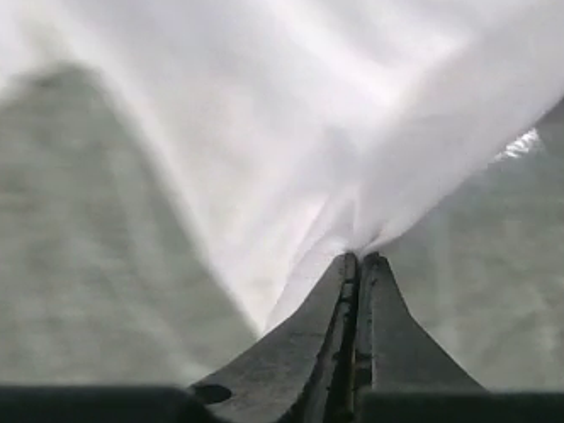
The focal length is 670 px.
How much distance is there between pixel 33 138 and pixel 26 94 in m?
0.019

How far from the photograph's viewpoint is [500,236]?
21.4 centimetres

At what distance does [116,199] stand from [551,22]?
0.184 metres

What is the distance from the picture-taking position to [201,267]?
0.280m

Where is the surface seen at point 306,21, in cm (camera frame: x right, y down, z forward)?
(0.8, -6.1, 21.3)

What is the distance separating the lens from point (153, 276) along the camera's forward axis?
0.295 meters

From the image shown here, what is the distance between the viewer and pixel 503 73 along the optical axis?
0.624 feet

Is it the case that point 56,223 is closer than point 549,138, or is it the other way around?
point 549,138

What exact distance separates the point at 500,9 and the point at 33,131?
0.196 metres

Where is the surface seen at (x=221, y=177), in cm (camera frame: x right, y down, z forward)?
(-2.2, -1.3, 25.4)

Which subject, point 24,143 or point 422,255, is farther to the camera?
point 24,143

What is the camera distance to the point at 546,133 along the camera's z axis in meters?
0.192

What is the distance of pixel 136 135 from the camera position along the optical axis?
0.266 metres

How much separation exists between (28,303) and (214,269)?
0.381 ft

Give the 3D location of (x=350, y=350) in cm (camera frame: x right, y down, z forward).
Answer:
(1.0, 2.1, 9.9)

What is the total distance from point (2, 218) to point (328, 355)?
266 millimetres

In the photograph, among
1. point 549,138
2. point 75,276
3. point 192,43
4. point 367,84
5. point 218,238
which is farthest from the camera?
point 75,276

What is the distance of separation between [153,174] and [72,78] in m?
0.047

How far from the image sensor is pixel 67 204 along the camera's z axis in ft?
0.984

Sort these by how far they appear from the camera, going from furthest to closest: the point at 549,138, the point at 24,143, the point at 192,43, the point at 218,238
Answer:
the point at 24,143 > the point at 218,238 > the point at 192,43 > the point at 549,138

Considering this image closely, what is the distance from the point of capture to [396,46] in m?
0.203

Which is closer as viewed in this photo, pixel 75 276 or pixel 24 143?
pixel 24 143

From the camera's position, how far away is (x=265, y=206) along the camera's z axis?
25.2 centimetres
